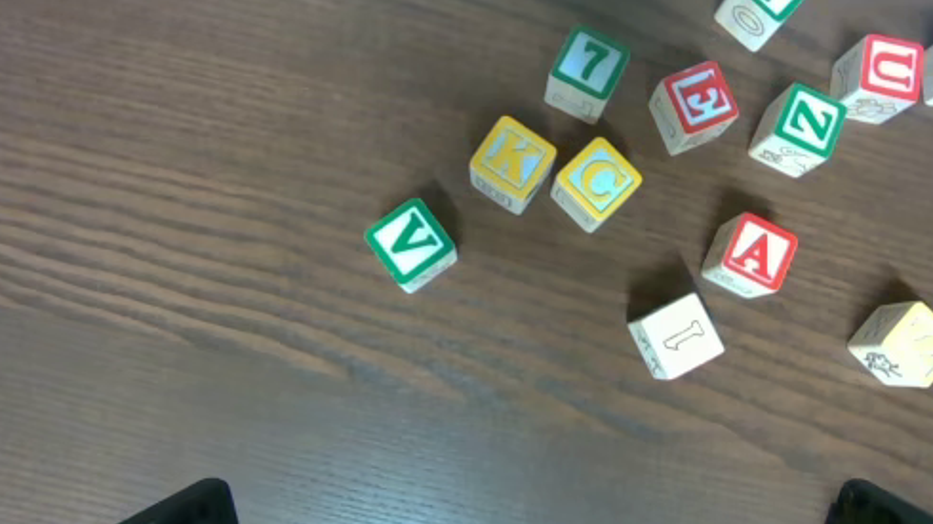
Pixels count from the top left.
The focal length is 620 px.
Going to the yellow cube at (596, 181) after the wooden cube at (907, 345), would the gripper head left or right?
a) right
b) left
b) left
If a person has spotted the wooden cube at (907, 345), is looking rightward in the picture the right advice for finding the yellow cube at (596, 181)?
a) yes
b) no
b) no
